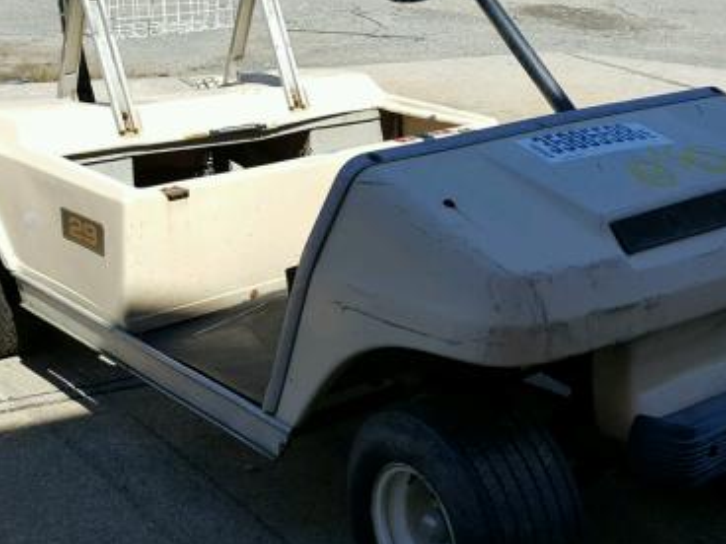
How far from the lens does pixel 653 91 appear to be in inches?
302

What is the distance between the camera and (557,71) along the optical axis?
814cm

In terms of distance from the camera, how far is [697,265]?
108 inches

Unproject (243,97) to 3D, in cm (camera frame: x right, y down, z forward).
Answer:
(-38, -55, 433)

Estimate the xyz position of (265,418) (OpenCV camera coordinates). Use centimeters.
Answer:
(-22, 33, 310)

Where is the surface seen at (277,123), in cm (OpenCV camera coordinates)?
(-27, -47, 431)

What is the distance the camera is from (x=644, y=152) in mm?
2963

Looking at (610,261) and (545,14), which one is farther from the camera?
(545,14)

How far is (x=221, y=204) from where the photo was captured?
3.69 metres

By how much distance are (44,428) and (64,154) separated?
0.77 meters

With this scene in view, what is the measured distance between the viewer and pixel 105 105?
412 cm

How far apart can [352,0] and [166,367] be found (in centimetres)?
711

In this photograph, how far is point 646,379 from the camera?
2914mm

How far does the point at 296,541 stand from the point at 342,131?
1.60 metres

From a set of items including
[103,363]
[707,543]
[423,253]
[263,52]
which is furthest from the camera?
[263,52]

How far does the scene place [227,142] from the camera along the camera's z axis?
4.26 m

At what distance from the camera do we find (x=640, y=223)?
9.01 feet

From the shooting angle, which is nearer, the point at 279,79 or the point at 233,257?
the point at 233,257

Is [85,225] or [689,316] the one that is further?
[85,225]

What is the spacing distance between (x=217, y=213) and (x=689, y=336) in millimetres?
1357

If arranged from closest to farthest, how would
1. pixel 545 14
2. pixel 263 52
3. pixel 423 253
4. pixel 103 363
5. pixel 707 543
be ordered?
pixel 423 253, pixel 707 543, pixel 103 363, pixel 263 52, pixel 545 14

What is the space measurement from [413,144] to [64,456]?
4.71ft

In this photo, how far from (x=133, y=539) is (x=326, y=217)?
101 cm
